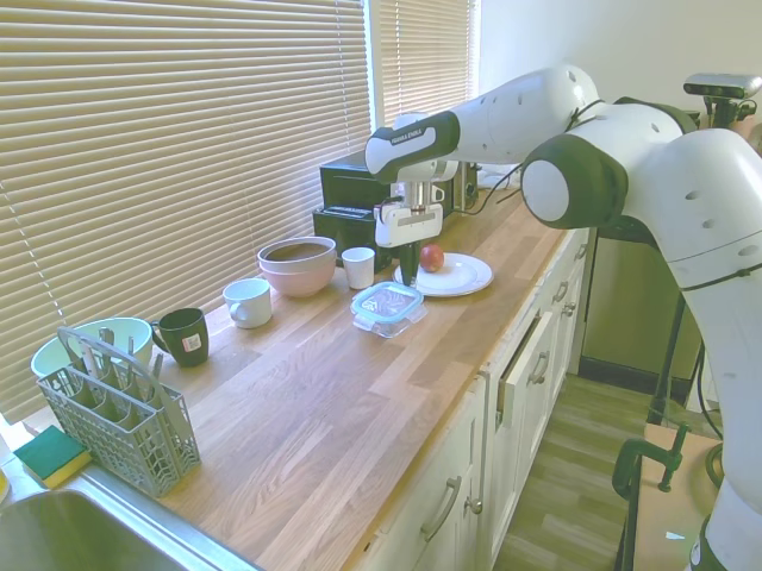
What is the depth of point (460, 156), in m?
0.69
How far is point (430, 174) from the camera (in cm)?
84.7
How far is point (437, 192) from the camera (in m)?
0.99
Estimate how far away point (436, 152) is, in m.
0.69
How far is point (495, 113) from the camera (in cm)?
62.4
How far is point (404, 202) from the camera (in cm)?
94.5
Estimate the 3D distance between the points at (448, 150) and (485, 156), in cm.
5.4
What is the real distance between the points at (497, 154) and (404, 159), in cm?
16.5
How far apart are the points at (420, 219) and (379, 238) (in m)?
0.12
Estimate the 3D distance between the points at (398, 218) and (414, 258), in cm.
11.5
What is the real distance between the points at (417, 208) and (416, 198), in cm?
2.8
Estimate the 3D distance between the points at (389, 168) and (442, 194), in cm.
24.4
